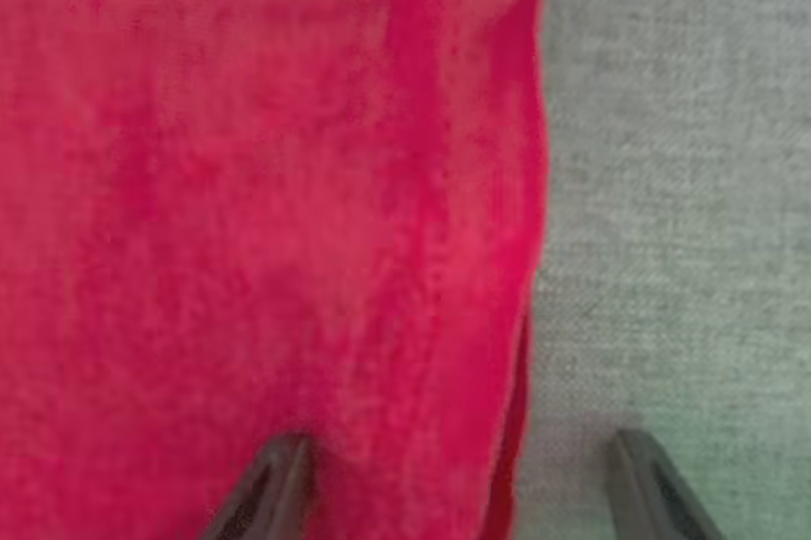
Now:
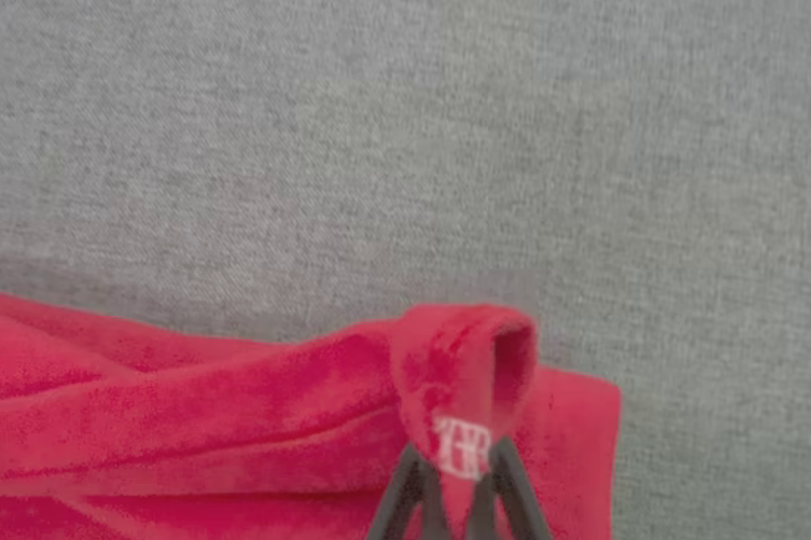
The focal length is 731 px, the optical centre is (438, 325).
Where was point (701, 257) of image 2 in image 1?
[752, 174]
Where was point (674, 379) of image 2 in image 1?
[716, 404]
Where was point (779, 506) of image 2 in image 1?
out of view
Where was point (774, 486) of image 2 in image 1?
out of view
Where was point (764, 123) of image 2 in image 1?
out of view
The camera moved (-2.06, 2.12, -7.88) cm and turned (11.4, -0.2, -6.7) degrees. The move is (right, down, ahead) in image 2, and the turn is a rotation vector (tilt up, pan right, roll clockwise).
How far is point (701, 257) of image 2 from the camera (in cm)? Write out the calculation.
In image 1: (752, 174)
Lens distortion: small
Corrected for the turn = (752, 174) rotated by (-11.4, 0.2, 6.7) degrees = (757, 358)
Shift in y = 358 - 257 = 101 px
Pixels from centre = 358 - 325 = 33 px
Depth = (focal length · move down - pixels from centre · move ahead) / shift = (731 · 2.12 - 33 · (-7.88)) / 101 = (1549.72 - (-260.04)) / 101 = 1809.76 / 101 = 17.9 cm
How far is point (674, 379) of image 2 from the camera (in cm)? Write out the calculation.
In image 1: (716, 404)
Lens distortion: small
Corrected for the turn = (716, 404) rotated by (-11.4, 0.2, 6.7) degrees = (712, 591)
Shift in y = 591 - 379 = 212 px
Pixels from centre = 591 - 325 = 266 px
Depth = (focal length · move down - pixels from centre · move ahead) / shift = (731 · 2.12 - 266 · (-7.88)) / 212 = (1549.72 - (-2096.08)) / 212 = 3645.8 / 212 = 17.2 cm
